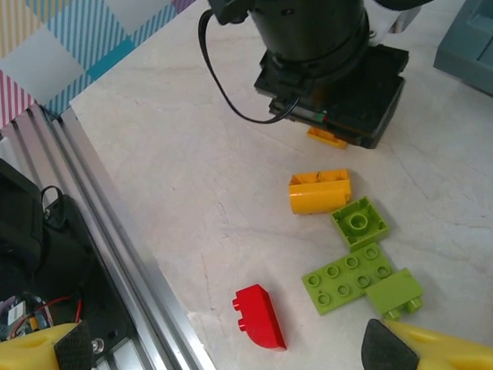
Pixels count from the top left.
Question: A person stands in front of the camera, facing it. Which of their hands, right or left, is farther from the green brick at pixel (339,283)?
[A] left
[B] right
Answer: B

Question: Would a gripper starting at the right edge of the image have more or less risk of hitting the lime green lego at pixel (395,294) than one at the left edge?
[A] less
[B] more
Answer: B

